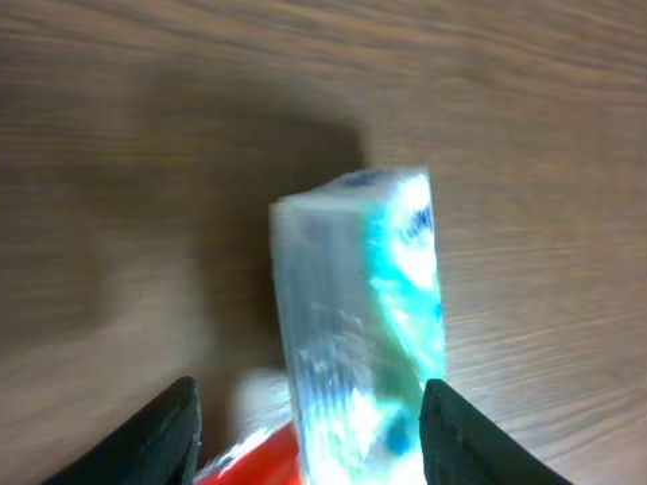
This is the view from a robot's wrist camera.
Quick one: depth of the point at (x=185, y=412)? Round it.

8 cm

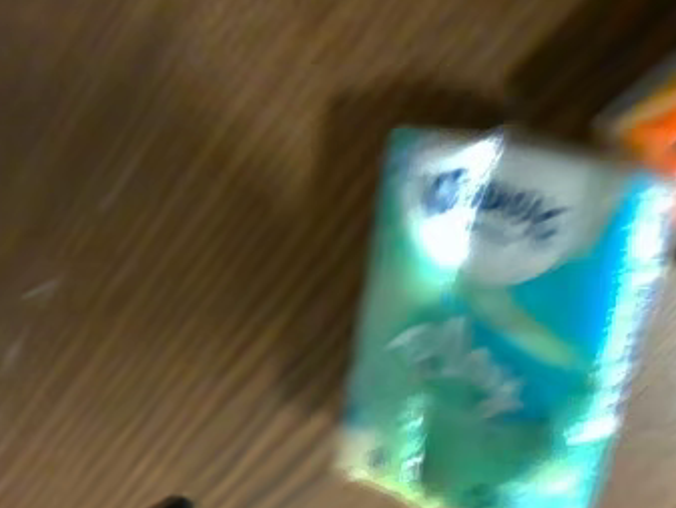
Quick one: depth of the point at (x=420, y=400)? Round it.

13 cm

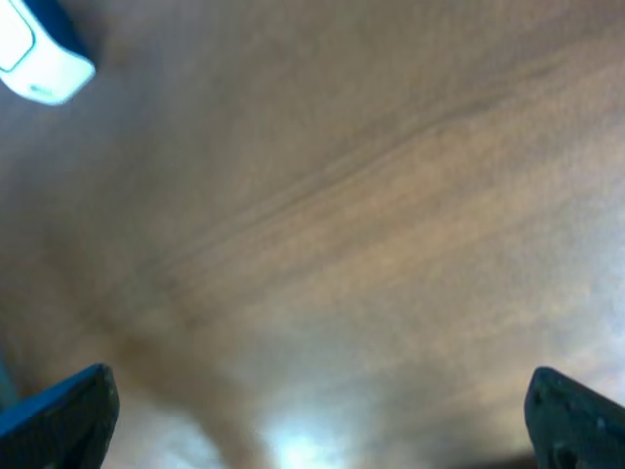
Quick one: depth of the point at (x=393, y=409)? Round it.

44 cm

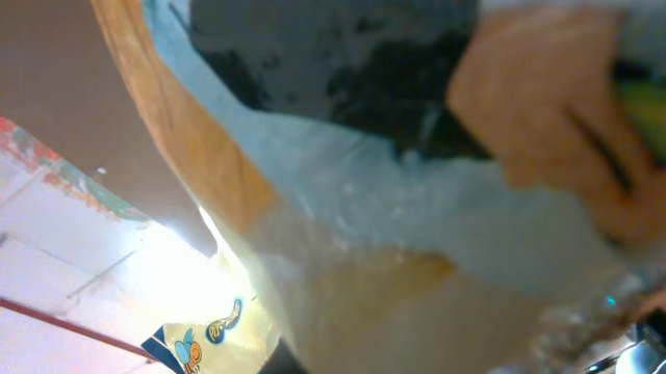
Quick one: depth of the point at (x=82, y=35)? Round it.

68 cm

